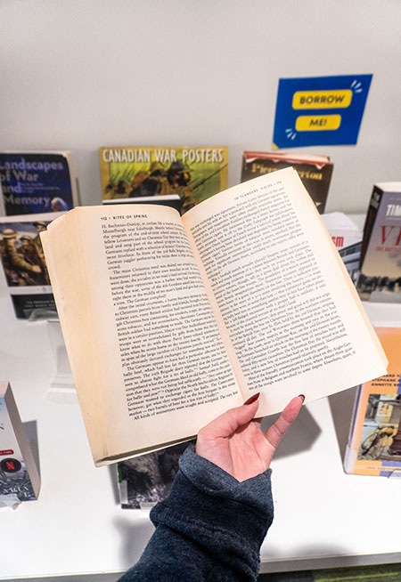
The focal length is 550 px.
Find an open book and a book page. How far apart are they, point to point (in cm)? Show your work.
Open book: at (202, 312), depth ≈ 47.1 cm
Book page: at (150, 327), depth ≈ 44.7 cm
Gap in the image plane ≈ 4.4 cm
Depth gap = 47.1 − 44.7 = 2.4 cm
Total distance = √(gap in the image plane² + depth gap²) = √(4.4² + 2.4²) = 5.0 cm
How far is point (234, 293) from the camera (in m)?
0.483
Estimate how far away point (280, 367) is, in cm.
46.5
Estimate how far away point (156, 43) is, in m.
0.662
